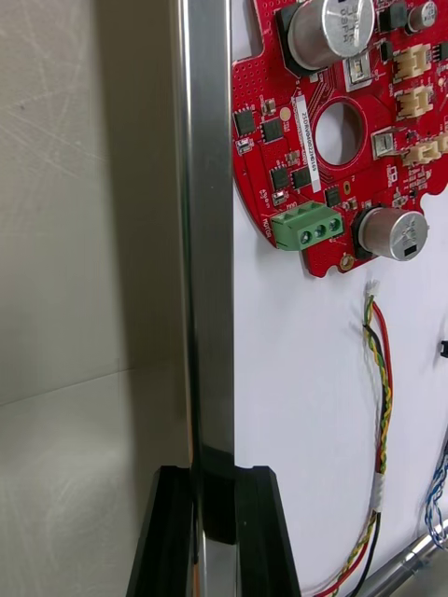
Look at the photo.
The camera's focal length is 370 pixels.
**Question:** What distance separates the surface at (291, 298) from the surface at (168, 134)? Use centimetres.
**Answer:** Approximately 7 cm.

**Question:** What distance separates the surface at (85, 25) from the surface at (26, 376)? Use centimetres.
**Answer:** Approximately 8 cm.

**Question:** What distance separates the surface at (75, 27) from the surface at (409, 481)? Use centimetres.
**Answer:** Approximately 28 cm.

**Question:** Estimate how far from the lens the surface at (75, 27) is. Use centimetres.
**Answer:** About 8 cm from the camera.

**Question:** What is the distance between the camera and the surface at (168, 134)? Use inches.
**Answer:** Approximately 4 in.

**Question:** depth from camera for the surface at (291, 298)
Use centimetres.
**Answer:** About 14 cm.

